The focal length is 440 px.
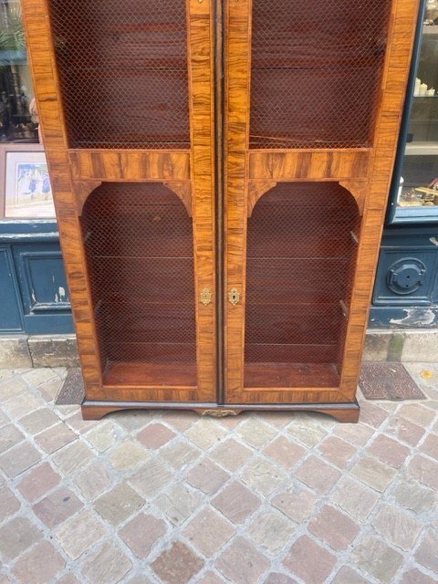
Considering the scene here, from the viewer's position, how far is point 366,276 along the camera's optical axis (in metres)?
2.20

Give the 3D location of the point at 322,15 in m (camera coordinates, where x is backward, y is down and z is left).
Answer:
(-1.96, -1.23, -0.46)

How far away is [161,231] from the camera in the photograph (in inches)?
97.9

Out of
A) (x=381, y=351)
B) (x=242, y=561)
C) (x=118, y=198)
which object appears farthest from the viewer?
(x=381, y=351)

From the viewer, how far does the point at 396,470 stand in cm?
224

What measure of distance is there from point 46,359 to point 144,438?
104cm

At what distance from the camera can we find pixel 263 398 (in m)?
2.52

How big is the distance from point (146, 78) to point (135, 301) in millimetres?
1236

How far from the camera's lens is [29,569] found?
1.80 metres

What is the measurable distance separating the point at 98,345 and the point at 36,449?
643 mm

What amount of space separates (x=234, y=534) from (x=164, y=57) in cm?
217

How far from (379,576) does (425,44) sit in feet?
8.90

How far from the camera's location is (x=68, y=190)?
2029 mm

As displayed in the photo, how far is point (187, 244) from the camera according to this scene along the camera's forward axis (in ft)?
8.23

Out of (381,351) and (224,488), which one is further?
(381,351)

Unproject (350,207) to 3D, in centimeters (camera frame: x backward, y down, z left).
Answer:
(-239, -46, -72)

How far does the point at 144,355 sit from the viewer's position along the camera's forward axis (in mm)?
2777

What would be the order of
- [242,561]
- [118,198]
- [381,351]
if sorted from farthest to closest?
[381,351] → [118,198] → [242,561]

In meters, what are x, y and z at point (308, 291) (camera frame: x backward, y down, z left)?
(-2.64, 0.00, -0.54)

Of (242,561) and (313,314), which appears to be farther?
(313,314)

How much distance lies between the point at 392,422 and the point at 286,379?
0.66 m

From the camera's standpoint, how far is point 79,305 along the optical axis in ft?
7.55

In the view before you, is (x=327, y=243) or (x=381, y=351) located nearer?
(x=327, y=243)
